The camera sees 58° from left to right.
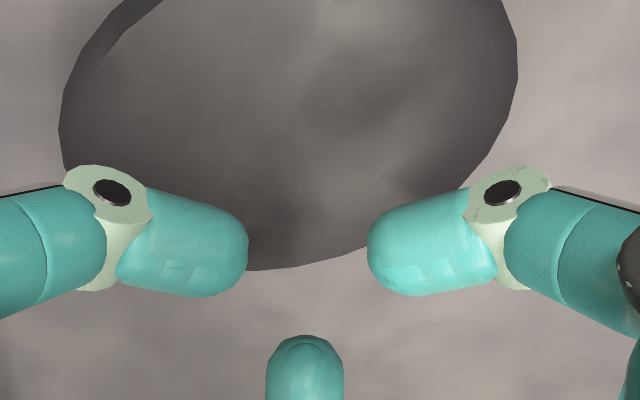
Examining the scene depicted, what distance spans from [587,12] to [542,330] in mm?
115

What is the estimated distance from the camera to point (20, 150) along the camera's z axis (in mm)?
173

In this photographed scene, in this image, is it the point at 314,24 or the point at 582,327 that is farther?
the point at 582,327

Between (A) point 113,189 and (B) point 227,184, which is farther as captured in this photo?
(B) point 227,184

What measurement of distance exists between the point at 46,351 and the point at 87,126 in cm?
11.4

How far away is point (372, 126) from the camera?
0.453 ft

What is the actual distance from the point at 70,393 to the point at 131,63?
0.499ft

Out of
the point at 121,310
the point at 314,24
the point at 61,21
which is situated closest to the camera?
the point at 314,24

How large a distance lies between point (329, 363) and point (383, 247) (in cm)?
3.5

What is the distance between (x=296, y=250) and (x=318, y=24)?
0.062 m

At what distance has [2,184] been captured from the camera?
0.587 ft

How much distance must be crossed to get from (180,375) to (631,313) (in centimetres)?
18.1

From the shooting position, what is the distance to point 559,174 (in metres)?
0.181

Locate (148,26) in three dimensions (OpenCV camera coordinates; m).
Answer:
(-0.038, -0.039, 0.129)

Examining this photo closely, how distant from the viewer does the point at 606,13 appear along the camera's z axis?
0.157 m

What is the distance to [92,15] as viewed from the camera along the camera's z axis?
0.154 m

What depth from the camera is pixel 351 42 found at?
12.9cm

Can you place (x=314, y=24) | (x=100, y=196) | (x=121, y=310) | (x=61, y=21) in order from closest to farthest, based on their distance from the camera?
(x=100, y=196) → (x=314, y=24) → (x=61, y=21) → (x=121, y=310)

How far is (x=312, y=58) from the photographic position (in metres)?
0.130

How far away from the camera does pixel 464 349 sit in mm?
219

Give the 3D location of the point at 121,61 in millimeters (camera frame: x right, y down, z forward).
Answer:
(-45, -32, 132)

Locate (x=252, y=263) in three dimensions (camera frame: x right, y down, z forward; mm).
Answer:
(-19, 18, 162)
